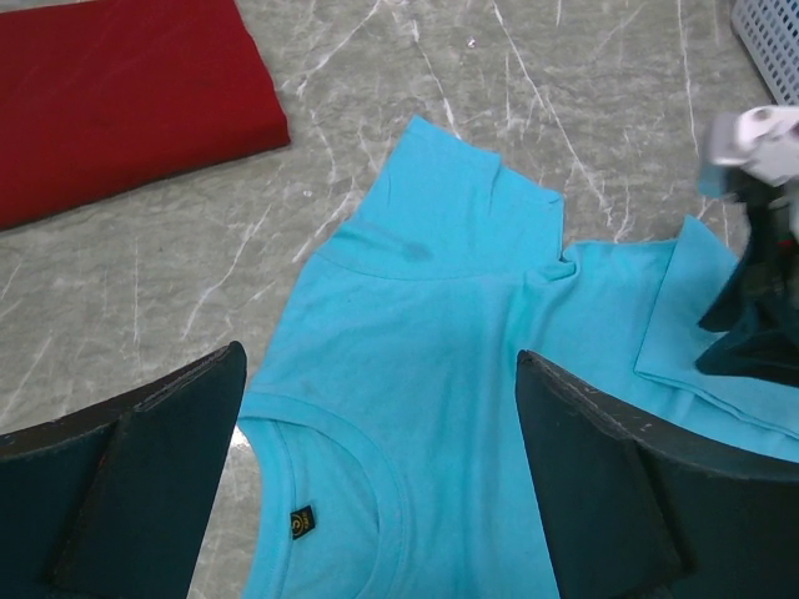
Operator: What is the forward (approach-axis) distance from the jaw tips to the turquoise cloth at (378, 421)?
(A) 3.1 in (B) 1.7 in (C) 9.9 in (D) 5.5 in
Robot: (A) 3.1 in
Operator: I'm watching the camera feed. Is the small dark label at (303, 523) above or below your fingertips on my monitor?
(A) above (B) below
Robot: (B) below
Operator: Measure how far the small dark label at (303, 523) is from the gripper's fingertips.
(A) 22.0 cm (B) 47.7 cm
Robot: (A) 22.0 cm
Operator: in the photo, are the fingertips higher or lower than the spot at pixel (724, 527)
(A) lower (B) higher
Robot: (B) higher
